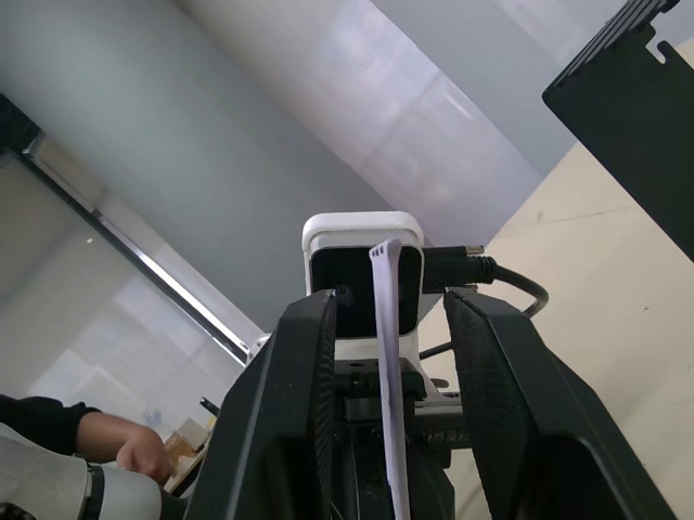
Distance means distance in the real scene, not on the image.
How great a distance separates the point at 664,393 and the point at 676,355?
2.6 cm

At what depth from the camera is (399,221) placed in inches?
6.22

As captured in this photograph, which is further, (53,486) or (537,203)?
(537,203)

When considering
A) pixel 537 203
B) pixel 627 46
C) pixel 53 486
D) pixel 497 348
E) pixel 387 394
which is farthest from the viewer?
pixel 537 203

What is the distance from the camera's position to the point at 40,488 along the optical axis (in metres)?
0.250

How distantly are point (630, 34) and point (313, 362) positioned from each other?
0.143 meters

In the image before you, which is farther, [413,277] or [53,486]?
[53,486]

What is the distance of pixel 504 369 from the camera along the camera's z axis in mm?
65

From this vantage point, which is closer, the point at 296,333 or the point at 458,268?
the point at 296,333

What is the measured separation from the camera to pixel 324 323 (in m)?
0.077

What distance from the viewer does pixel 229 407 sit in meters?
0.062

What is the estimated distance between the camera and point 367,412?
135 millimetres

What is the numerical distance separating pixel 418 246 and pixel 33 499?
0.266 metres

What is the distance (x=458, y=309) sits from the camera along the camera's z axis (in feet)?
0.290

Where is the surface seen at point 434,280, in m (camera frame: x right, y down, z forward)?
(0.034, 0.009, 0.164)

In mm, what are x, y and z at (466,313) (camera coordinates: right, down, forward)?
(24, 11, 84)

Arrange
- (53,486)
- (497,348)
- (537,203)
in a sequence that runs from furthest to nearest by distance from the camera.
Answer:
(537,203)
(53,486)
(497,348)

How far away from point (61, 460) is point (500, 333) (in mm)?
317

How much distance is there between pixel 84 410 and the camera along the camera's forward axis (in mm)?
878

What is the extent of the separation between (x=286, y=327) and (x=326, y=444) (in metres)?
0.020

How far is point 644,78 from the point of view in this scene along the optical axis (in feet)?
0.475

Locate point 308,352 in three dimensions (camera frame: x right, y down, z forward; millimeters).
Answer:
(-6, 15, 68)

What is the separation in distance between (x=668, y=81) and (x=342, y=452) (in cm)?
16.7
